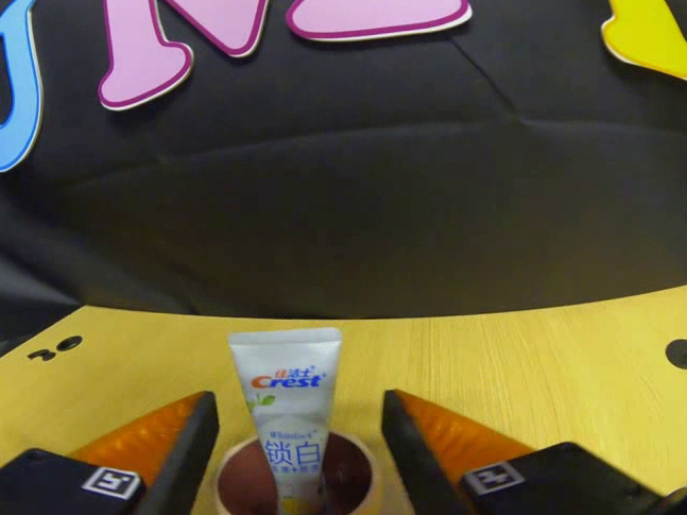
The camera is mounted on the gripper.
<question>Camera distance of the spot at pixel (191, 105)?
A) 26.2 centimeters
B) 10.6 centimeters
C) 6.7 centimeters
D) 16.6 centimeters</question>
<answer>A) 26.2 centimeters</answer>
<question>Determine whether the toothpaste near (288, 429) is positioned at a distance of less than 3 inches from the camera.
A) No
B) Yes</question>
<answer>A) No</answer>
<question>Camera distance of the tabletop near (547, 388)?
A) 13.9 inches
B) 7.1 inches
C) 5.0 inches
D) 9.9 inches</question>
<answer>D) 9.9 inches</answer>
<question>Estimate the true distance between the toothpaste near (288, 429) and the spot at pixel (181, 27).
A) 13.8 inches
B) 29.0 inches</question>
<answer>A) 13.8 inches</answer>
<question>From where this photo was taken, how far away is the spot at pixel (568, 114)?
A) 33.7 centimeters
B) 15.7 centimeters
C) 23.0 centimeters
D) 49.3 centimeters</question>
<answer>C) 23.0 centimeters</answer>
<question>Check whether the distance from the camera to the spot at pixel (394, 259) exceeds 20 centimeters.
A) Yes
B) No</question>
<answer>A) Yes</answer>
